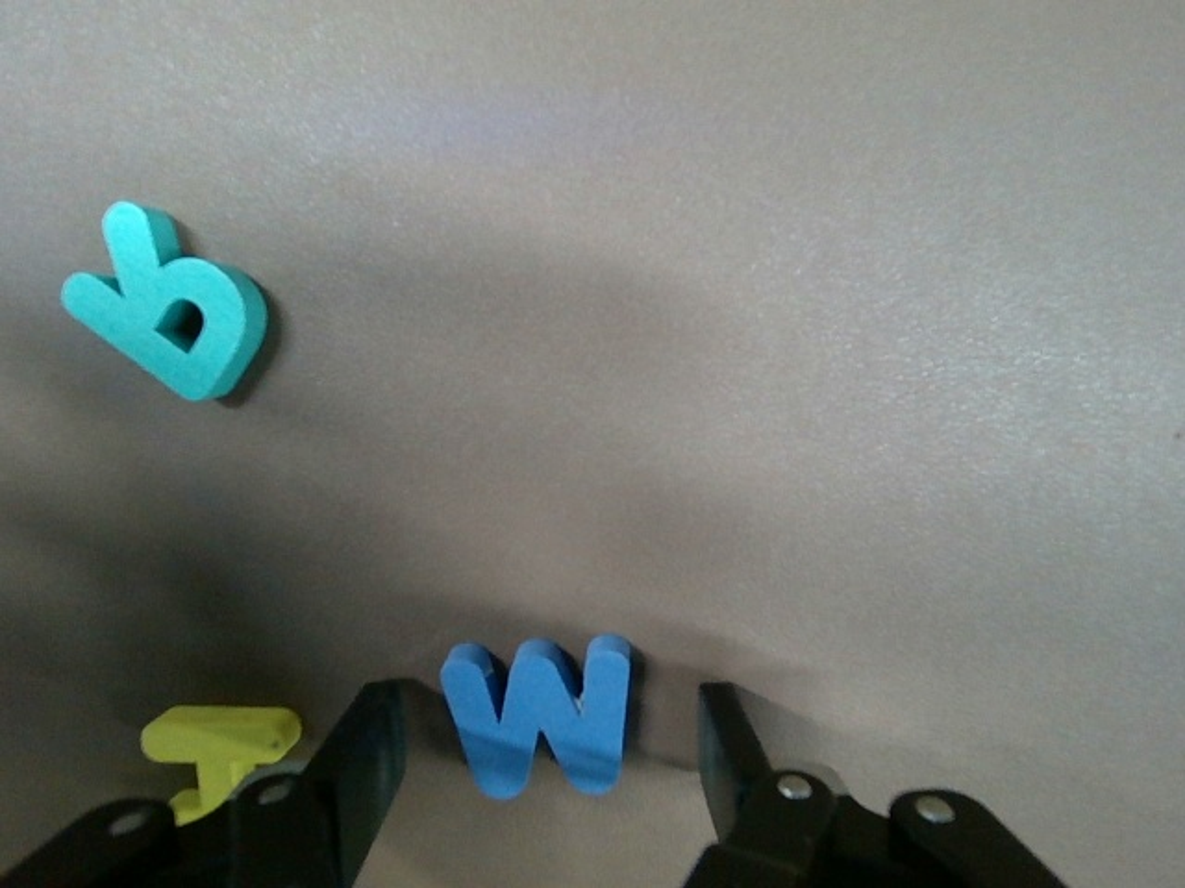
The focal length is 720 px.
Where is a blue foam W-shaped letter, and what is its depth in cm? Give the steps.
Position in the image: (543, 711)
Edge pixels: (454, 723), (630, 713)
Size in the image = sqrt((630 - 454)^2 + (723 - 713)^2) = 176 px
True size ≈ 3.6 cm
Distance = focal length * true size / size in the image = 720 * 3.6 / 176 = 14.7 cm
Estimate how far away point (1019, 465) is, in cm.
13.9
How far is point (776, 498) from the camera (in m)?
0.14
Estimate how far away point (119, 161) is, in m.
0.14
